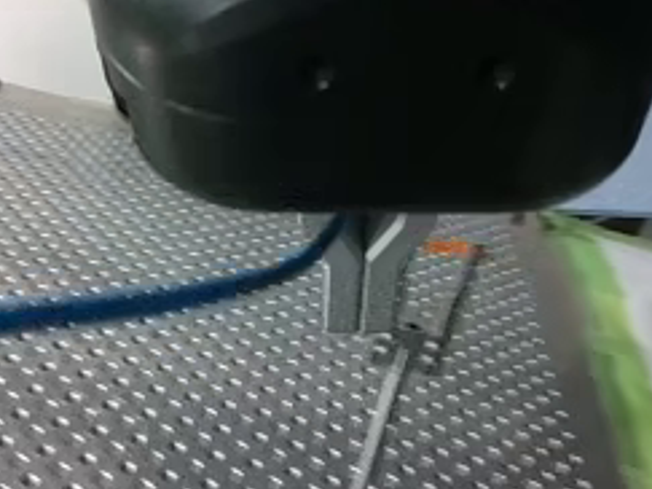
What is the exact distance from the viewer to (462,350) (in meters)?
0.543

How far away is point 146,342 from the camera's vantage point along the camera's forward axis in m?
0.475

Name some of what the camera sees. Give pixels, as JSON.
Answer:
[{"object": "post", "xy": [376, 420]}]

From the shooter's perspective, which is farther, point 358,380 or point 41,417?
point 358,380

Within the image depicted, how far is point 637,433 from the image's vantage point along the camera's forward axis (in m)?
0.504

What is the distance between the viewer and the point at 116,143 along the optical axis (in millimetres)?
707

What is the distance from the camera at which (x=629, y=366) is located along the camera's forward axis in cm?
57.3

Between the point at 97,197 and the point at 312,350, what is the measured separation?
223 mm

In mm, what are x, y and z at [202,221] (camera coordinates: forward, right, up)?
(619, -94, 17)

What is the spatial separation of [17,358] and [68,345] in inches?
1.14

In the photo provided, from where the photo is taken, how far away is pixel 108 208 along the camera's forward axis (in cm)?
60.5

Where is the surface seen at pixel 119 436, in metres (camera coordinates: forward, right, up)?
(0.403, -0.104, -0.096)

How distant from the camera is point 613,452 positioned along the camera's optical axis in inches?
19.00

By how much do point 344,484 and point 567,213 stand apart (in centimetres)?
47.4

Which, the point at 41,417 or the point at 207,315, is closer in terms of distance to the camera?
the point at 41,417

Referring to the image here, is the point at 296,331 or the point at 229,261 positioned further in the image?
the point at 229,261

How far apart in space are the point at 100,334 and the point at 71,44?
2.761 feet

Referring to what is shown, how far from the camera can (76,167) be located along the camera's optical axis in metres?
0.649
